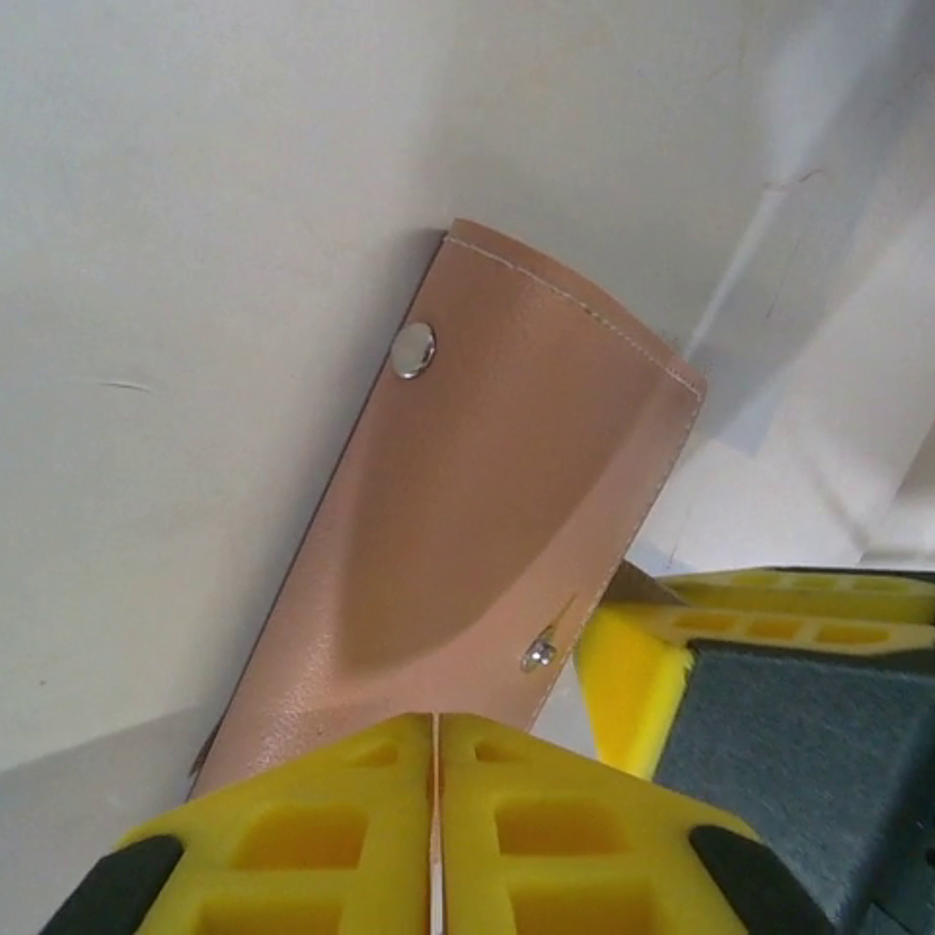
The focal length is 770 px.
What move in the plane perpendicular to the gripper's axis makes the tool tip face the pinkish-tan wallet at (515, 443) head-on (centimetres)?
right 0.9 cm, up 3.4 cm
Report the depth value at the pinkish-tan wallet at (515, 443). [centimetres]
9.3 cm
